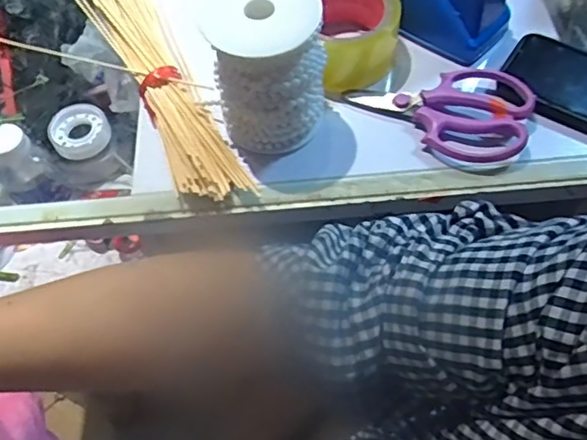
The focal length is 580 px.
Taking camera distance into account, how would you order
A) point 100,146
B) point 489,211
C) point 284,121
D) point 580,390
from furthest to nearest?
point 100,146 > point 284,121 > point 489,211 > point 580,390

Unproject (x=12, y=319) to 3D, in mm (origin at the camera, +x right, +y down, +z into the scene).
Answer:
(-145, 52, 300)

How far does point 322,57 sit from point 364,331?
266 mm

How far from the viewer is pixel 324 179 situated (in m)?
0.49

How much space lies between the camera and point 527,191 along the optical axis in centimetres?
48.2

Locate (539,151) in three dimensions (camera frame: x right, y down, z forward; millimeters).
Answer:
(208, -58, 491)

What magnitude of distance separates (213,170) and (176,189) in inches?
1.38

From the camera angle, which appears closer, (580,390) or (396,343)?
(580,390)

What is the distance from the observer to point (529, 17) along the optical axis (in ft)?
1.85

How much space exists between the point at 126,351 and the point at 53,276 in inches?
14.51

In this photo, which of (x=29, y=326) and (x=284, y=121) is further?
(x=284, y=121)

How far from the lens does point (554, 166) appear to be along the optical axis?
48.3cm

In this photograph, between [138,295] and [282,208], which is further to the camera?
[282,208]

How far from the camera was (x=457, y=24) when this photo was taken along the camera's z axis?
529mm

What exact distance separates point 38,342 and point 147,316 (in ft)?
0.19

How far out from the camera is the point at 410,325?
0.864ft

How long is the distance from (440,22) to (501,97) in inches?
3.54

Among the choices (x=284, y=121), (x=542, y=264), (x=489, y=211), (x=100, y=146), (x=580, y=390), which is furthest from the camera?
(x=100, y=146)

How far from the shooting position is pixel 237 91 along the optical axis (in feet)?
1.48

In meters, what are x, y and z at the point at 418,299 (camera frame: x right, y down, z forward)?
(0.057, 0.036, 0.264)

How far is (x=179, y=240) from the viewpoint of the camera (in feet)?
1.64

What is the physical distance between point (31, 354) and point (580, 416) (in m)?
0.26

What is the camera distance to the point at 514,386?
25.5 centimetres
